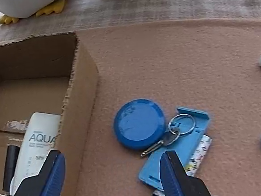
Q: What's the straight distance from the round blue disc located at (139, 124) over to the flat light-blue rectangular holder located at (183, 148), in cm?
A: 4.8
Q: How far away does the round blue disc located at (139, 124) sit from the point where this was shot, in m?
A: 0.223
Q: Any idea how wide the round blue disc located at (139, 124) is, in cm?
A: 5.1
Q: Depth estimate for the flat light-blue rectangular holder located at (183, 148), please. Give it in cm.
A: 19.8
